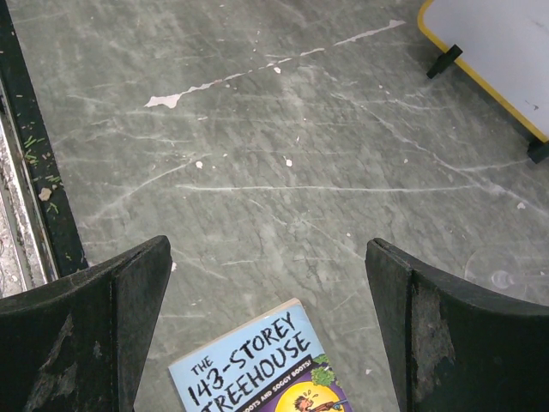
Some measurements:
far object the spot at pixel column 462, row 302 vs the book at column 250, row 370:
the book at column 250, row 370
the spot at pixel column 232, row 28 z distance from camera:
0.390 m
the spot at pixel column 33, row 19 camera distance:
0.372 m
